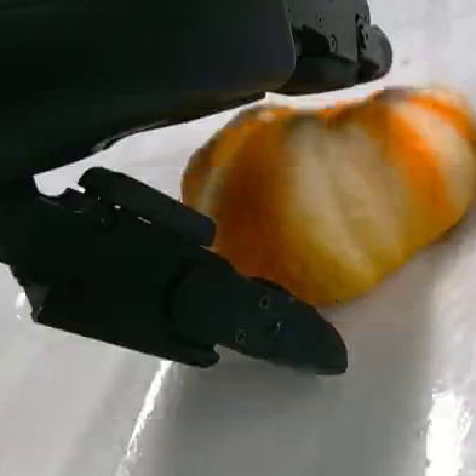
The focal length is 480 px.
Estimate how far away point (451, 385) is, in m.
0.131
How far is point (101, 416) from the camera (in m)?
0.161
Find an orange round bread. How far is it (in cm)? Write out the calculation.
Pixel: (322, 199)
Edge pixels: (324, 109), (349, 298)
Span in the image = √((349 − 324)² + (298 − 109)²) = 191 px
True span ≈ 6.2 cm
Distance = focal length × true span ÷ span in the image = 480 × 6.2 ÷ 191 = 15.6 cm
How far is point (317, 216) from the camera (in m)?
0.143
